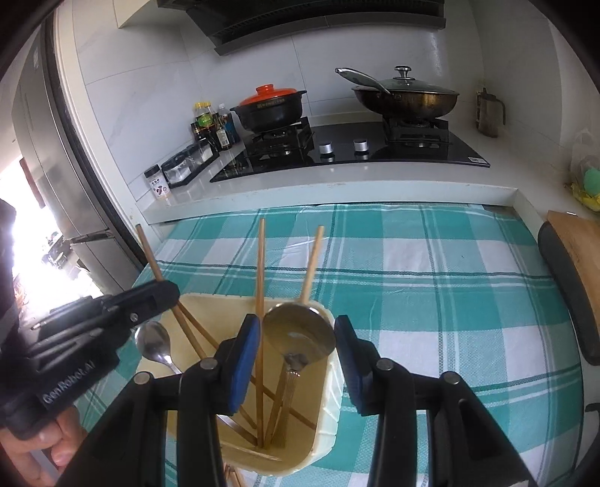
depth of point x=273, y=168 = 55.4 cm
point x=154, y=213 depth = 62.0 cm
point x=363, y=180 camera range = 42.0 cm
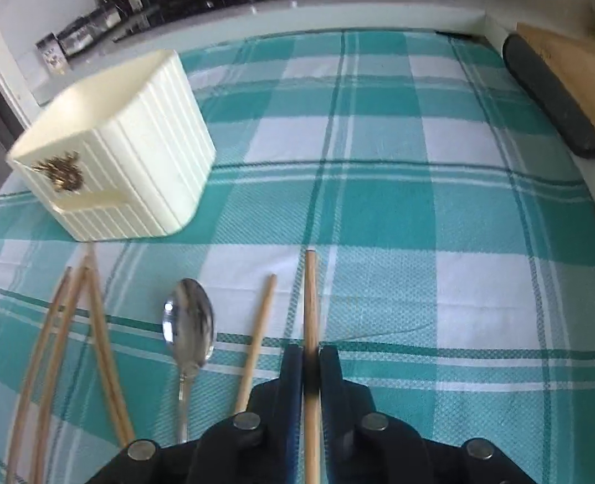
depth of point x=202, y=45 = 55.3 cm
point x=320, y=139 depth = 33.5 cm
point x=465, y=5 camera range = 44.2 cm
